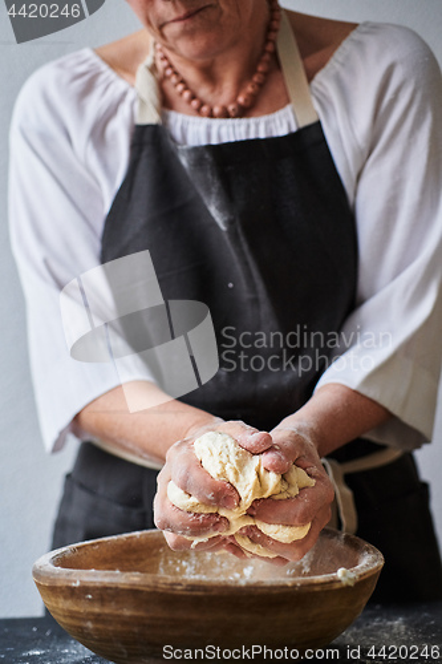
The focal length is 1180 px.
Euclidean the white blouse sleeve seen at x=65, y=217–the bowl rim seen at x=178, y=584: 0.55 m
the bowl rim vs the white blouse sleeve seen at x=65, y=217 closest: The bowl rim
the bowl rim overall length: 0.32 m
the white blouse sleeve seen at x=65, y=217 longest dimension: 0.47 m
